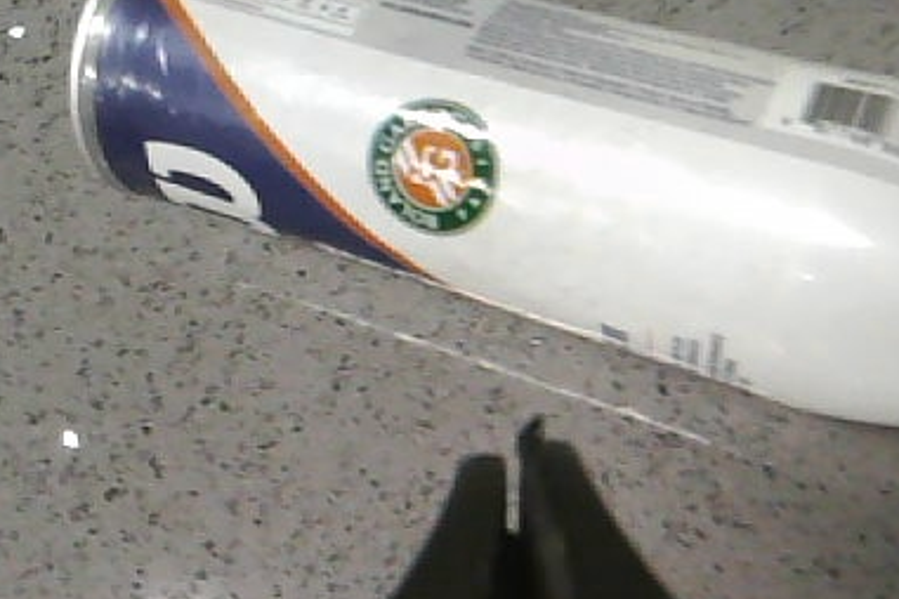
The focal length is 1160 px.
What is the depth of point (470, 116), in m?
0.23
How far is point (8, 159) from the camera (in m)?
0.35
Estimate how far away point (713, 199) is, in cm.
22.0
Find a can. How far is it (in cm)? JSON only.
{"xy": [786, 227], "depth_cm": 21.6}
